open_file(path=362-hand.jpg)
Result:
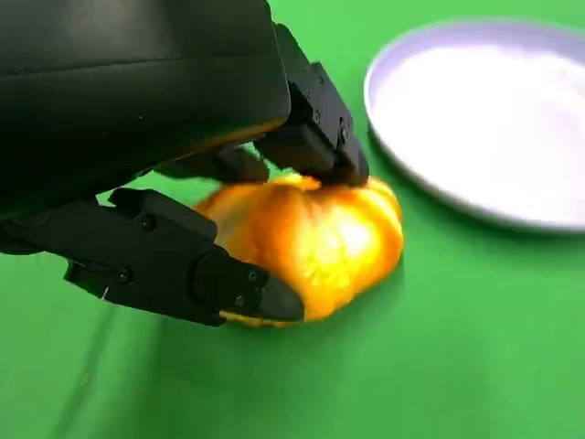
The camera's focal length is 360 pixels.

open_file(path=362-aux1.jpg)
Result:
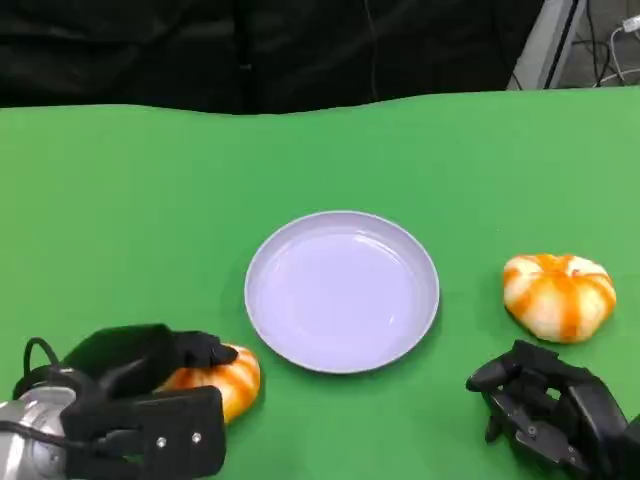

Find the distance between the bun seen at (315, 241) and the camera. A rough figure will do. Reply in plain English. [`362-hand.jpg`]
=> The estimated depth of the bun seen at (315, 241) from the camera is 136 millimeters.
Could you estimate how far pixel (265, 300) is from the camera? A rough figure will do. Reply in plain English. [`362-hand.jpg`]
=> The distance from the camera to pixel (265, 300) comes out to 117 millimeters.
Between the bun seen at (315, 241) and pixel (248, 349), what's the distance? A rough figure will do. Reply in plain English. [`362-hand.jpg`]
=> The distance separating the bun seen at (315, 241) and pixel (248, 349) is roughly 66 millimeters.
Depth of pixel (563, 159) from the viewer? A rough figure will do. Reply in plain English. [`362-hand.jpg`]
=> The camera is separated from pixel (563, 159) by 218 millimeters.
